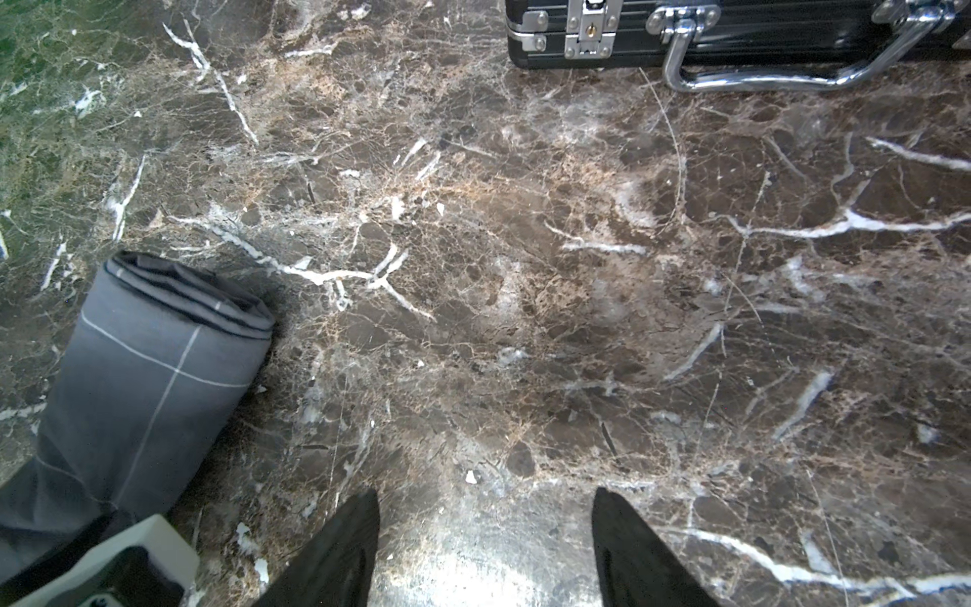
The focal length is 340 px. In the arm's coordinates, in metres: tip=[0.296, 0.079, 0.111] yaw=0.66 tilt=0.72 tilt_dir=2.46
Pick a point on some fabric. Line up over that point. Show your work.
Fabric: pixel (170, 340)
Going straight down, the gripper lands at: (517, 450)
Gap right in the picture ≈ -0.174 m
Gap up in the picture ≈ 0.053 m
Picture right, in the arm's axes = (cos(yaw), sin(yaw)) = (cos(0.66), sin(0.66)) = (0.790, 0.613)
Picture up, in the arm's axes = (-sin(yaw), cos(yaw)) = (-0.613, 0.790)
Move = gap right × picture right + gap up × picture up = -0.174 × (0.790, 0.613) + 0.053 × (-0.613, 0.790) = (-0.170, -0.065) m
Goal = tip + move = (0.296, 0.079) + (-0.170, -0.065) = (0.126, 0.014) m
Distance to move = √((-0.170)² + (-0.065)²) = 0.182 m
Lined up to begin with (within 0.02 m)? 0.182 ≥ 0.02, so no
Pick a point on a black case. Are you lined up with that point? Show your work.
Black case: pixel (763, 32)
Going straight down, the gripper lands at: (517, 450)
Gap right in the picture ≈ 0.141 m
Gap up in the picture ≈ 0.207 m
Picture right, in the arm's axes = (cos(yaw), sin(yaw)) = (cos(0.66), sin(0.66)) = (0.790, 0.613)
Picture up, in the arm's axes = (-sin(yaw), cos(yaw)) = (-0.613, 0.790)
Move = gap right × picture right + gap up × picture up = 0.141 × (0.790, 0.613) + 0.207 × (-0.613, 0.790) = (-0.016, 0.250) m
Goal = tip + move = (0.296, 0.079) + (-0.016, 0.250) = (0.280, 0.329) m
Distance to move = √((-0.016)² + 0.250²) = 0.251 m
Lined up (within 0.02 m)? 0.251 ≥ 0.02, so no
